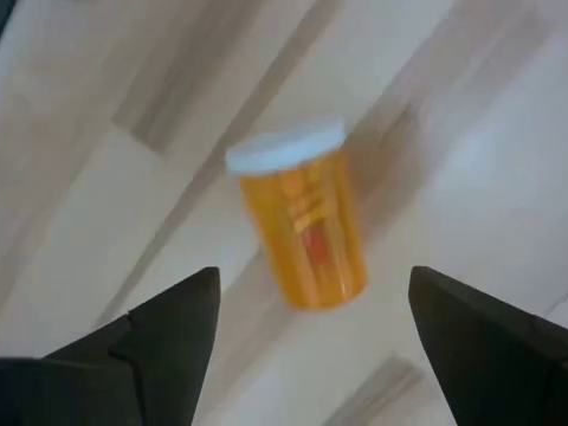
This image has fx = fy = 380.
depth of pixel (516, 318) 0.072m
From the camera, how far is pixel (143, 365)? 0.060m
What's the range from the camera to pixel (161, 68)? 0.161m
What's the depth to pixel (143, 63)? 0.161m
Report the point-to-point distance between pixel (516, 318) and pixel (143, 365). 0.067m
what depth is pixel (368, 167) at 0.170m
